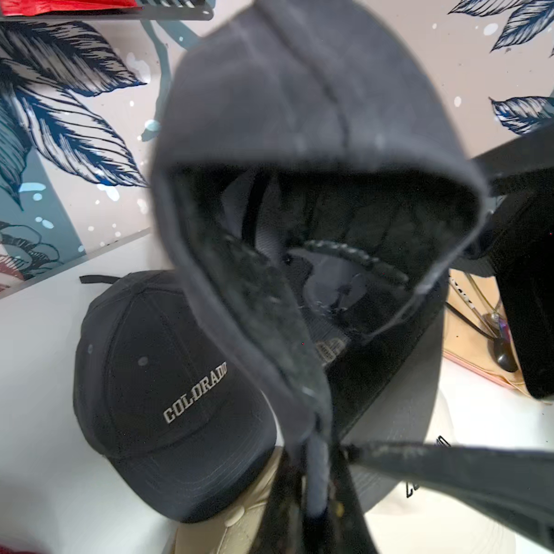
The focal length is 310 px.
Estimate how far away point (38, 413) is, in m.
0.345
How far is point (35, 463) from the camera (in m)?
0.316
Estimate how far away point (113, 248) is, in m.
0.524
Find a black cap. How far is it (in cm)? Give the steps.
Pixel: (174, 414)
Opposite edges: (91, 302), (233, 499)
Size in pixels = √((233 - 91)² + (499 - 302)²) = 243 px
True size ≈ 23.9 cm
Distance from the camera = focal length × true size / size in pixels = 310 × 23.9 / 243 = 30.5 cm
